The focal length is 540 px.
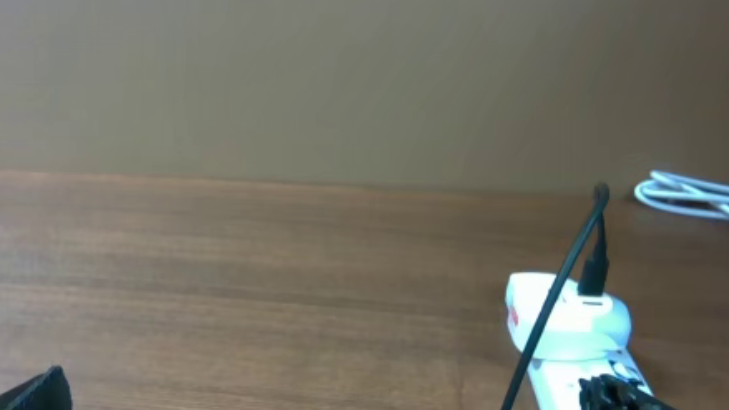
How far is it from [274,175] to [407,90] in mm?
185

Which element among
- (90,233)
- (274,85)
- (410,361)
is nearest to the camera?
(410,361)

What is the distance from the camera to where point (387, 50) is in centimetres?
57.7

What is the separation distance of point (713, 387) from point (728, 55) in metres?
0.372

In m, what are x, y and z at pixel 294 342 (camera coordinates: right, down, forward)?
(-0.051, 0.100, 0.387)

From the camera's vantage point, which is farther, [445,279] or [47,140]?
[47,140]

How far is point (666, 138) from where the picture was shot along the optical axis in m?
0.620

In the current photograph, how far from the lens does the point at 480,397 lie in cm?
35.0

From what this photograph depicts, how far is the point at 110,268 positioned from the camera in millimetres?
459

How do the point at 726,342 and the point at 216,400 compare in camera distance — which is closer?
the point at 216,400

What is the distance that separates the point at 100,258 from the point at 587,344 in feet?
1.313

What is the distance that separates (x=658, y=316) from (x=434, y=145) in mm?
286

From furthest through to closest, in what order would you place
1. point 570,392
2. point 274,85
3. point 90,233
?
point 274,85
point 90,233
point 570,392

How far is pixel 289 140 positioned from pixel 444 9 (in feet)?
0.722

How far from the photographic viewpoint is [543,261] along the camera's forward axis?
51.1cm

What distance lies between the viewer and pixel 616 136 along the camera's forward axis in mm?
619

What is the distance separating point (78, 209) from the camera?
0.553 m

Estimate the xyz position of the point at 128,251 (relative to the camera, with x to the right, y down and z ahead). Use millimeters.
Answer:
(-218, 43, 484)

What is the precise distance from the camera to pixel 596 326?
1.120 ft

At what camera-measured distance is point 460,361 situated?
380 millimetres

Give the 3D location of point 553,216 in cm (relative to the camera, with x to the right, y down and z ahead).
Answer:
(20.4, 1.3, 59.7)

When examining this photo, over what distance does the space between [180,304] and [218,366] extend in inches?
3.19

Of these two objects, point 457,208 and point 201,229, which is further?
point 457,208
